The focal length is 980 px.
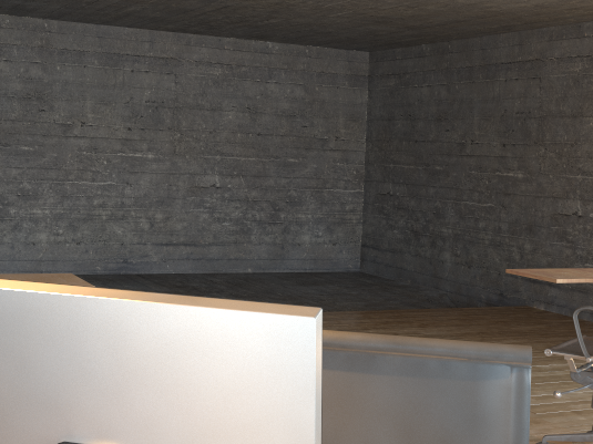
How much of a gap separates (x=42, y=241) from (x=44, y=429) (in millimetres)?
9258

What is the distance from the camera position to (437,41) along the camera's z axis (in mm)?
10149

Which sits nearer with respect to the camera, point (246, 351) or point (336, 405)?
point (246, 351)

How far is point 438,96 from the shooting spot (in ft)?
33.6

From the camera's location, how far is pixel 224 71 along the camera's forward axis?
421 inches

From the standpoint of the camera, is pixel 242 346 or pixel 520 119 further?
pixel 520 119

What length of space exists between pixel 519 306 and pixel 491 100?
6.48 feet

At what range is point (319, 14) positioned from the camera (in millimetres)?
8583

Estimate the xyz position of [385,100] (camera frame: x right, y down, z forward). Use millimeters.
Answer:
(1021, -1399, 11179)

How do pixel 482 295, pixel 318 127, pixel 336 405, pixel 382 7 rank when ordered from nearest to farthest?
pixel 336 405 < pixel 382 7 < pixel 482 295 < pixel 318 127

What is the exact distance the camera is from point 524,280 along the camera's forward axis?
9041 millimetres

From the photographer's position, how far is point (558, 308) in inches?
341

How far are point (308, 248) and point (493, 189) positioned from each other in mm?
2673

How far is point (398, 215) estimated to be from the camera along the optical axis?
35.9 feet

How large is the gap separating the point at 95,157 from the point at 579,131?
4847mm

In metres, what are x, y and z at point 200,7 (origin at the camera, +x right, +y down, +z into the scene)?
(-0.85, -1.88, 8.44)

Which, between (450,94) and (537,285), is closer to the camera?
(537,285)

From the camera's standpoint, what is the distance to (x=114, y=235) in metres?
10.3

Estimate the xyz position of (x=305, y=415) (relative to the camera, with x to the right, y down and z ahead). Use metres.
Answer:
(0.01, 0.18, 0.95)

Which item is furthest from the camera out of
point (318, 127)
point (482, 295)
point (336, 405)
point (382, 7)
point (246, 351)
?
point (318, 127)

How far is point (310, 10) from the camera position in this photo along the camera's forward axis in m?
8.33

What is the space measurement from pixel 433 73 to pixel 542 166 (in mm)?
1994

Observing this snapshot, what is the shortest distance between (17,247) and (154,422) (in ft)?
30.4
